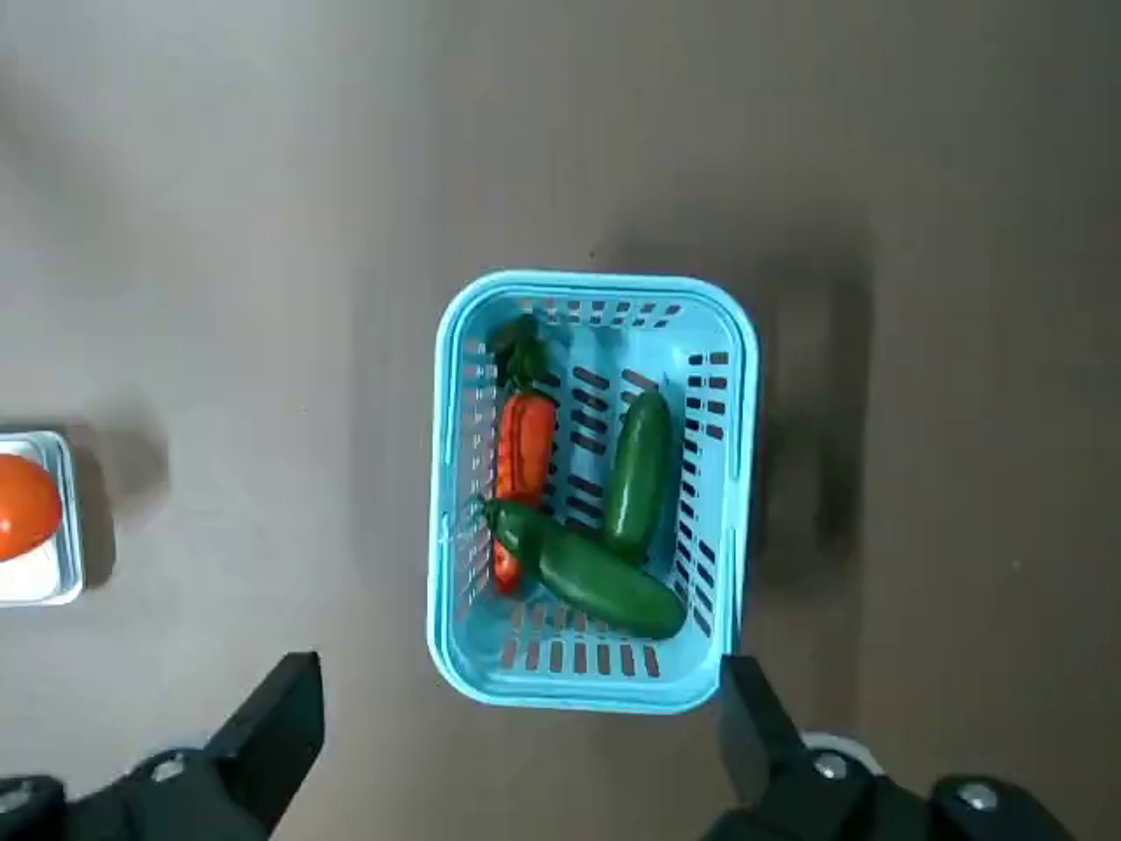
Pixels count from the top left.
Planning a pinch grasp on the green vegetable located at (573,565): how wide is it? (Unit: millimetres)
51 millimetres
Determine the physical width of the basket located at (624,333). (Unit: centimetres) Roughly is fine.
20 centimetres
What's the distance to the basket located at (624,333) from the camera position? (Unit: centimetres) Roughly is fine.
57 centimetres
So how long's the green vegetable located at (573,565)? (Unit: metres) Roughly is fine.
0.17 metres
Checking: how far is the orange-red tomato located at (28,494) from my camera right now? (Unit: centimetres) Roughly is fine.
51 centimetres
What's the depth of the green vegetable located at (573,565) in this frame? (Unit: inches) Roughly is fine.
20 inches
